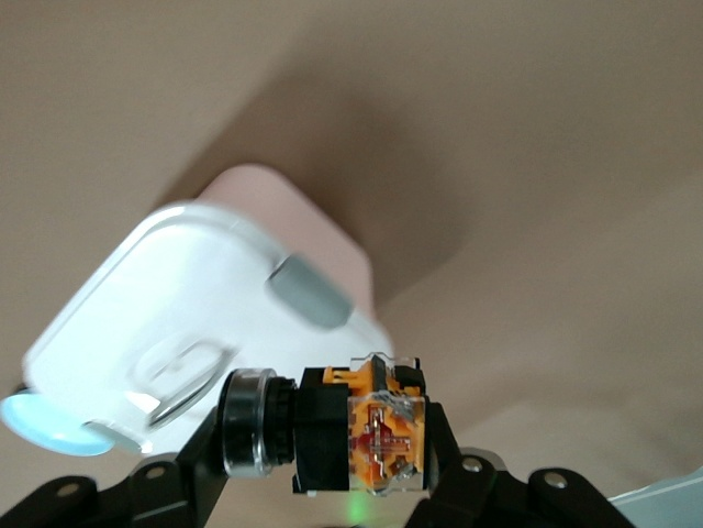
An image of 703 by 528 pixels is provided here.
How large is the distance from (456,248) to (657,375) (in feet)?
1.111

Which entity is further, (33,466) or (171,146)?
(33,466)

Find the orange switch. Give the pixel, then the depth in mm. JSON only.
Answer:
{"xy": [375, 430], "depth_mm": 132}

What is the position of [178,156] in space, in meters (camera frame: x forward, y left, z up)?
(0.422, 0.175, 0.109)

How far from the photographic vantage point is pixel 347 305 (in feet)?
1.046

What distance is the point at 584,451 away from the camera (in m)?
0.660

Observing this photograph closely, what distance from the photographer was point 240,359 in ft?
1.178

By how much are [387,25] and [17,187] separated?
0.424 m

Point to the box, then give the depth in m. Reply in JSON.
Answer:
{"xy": [197, 330], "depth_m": 0.342}

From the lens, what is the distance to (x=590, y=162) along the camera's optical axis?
15.33 inches

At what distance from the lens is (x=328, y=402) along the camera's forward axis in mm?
134

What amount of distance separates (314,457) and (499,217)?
1.169 feet

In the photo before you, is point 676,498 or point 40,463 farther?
point 40,463

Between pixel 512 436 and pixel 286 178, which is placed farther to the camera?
pixel 512 436

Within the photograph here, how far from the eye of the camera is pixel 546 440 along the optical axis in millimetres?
653

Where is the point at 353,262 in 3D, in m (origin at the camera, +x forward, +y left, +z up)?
(0.427, 0.001, 0.003)

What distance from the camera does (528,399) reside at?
1.962 ft

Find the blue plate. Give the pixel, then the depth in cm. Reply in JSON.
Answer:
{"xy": [45, 426], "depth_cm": 74.9}

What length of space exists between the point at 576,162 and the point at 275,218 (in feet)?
0.916

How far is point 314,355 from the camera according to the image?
1.135 ft
